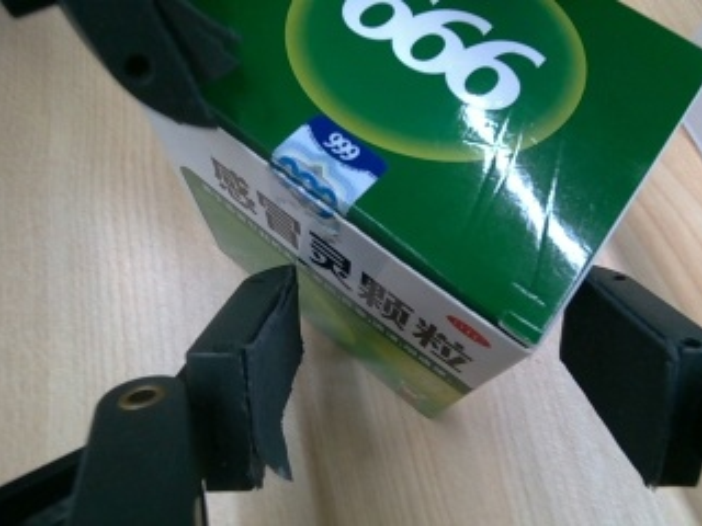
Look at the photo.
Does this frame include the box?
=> yes
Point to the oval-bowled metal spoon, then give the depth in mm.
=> not visible
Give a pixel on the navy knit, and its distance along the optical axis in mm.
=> not found
